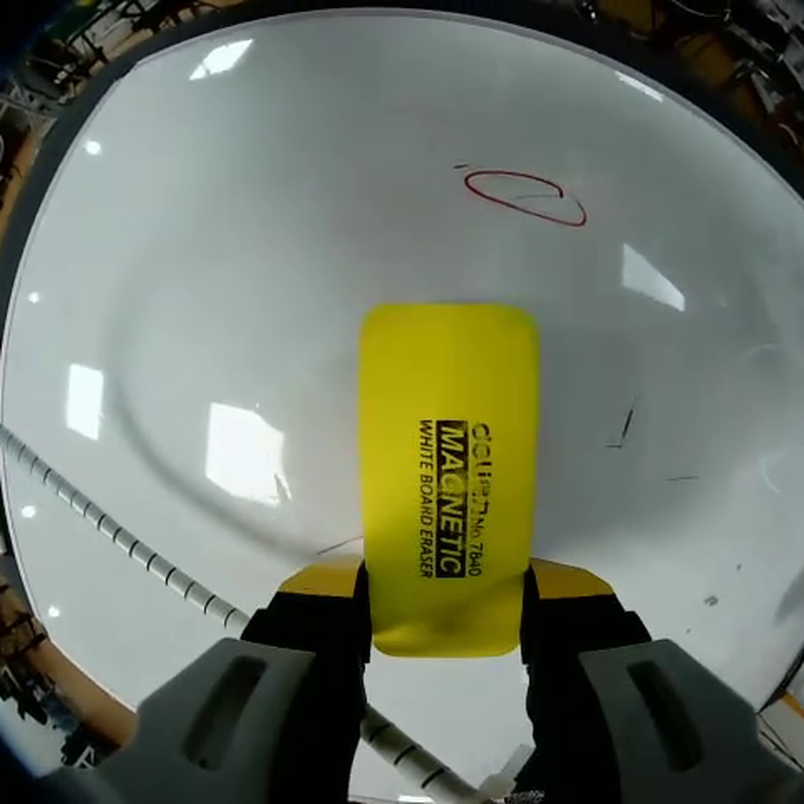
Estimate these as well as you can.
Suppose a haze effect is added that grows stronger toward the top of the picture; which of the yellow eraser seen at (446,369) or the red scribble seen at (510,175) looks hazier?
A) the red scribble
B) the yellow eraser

A) the red scribble

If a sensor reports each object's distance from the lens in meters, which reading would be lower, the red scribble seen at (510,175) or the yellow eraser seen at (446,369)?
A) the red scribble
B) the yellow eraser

B) the yellow eraser

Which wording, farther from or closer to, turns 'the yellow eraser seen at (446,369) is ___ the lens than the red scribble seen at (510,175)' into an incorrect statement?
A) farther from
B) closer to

A) farther from

